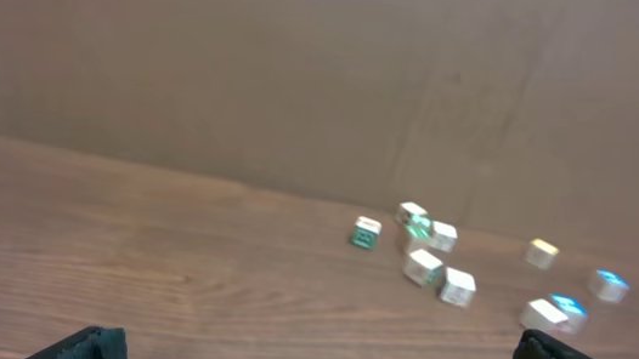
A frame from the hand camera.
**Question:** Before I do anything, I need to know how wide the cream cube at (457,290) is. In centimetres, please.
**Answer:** Around 3.6 cm

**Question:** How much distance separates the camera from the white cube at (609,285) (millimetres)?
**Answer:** Around 540 mm

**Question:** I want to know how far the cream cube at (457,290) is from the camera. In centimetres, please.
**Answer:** Around 45.4 cm

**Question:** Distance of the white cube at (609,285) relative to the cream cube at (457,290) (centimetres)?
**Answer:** Around 25.9 cm

